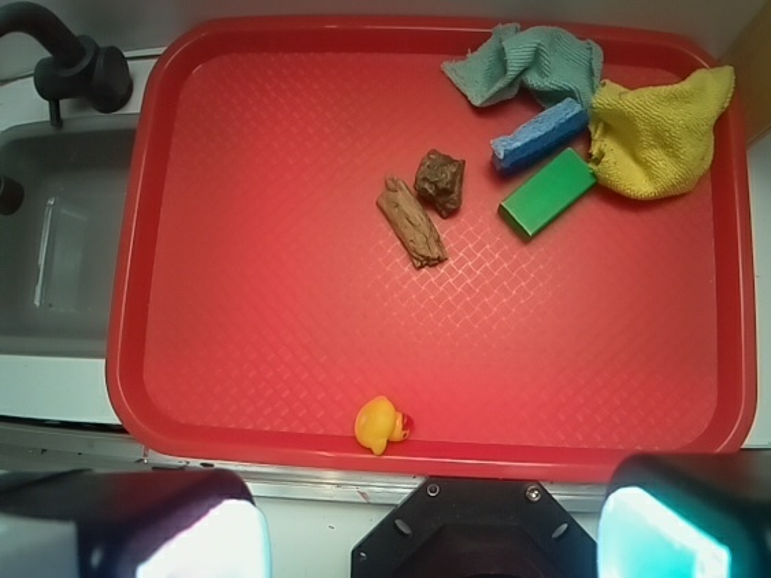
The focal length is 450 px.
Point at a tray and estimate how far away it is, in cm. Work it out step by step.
Location: (274, 274)
Opposite edges: (122, 234), (750, 259)
Apparent span = √((750 - 122)² + (259 - 234)²) = 628 px
Physical span ≈ 42.0 cm
Distance = focal length × physical span / apparent span = 450 × 42.0 / 628 = 30.1 cm
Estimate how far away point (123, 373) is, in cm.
28.8
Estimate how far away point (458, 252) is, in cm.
30.0
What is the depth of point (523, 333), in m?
0.294
